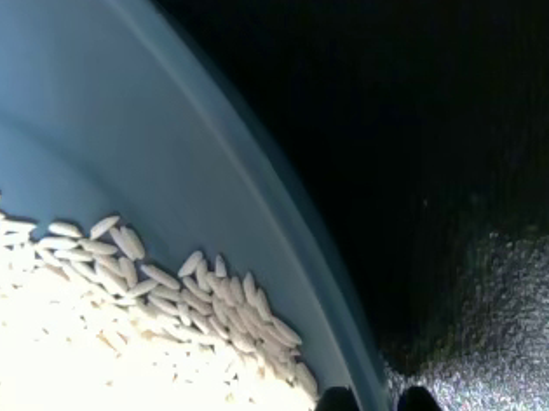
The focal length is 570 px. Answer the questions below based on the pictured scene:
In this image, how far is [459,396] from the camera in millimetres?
97

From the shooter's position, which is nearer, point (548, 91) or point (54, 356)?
point (548, 91)

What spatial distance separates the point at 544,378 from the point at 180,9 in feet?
0.279

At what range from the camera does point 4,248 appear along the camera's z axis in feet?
0.358

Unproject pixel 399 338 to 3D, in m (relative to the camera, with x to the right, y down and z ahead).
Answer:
(0.022, 0.023, 0.097)

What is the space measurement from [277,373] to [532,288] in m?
0.045

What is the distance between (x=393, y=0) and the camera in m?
0.083

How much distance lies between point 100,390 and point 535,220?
0.083 meters

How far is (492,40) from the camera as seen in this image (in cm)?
8.0

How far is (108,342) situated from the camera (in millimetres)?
106

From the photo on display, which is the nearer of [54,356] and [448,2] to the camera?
[448,2]

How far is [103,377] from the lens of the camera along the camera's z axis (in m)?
0.109

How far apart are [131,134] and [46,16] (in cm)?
2.1

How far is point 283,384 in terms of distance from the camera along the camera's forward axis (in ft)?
0.318

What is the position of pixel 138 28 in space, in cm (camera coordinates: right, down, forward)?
(-1.9, -2.6, 8.9)

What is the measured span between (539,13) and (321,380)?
67mm

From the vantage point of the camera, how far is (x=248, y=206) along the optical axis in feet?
0.296

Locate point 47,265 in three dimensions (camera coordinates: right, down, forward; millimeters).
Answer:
(-38, 11, 107)

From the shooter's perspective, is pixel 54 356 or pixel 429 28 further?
pixel 54 356

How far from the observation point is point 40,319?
11.0 cm
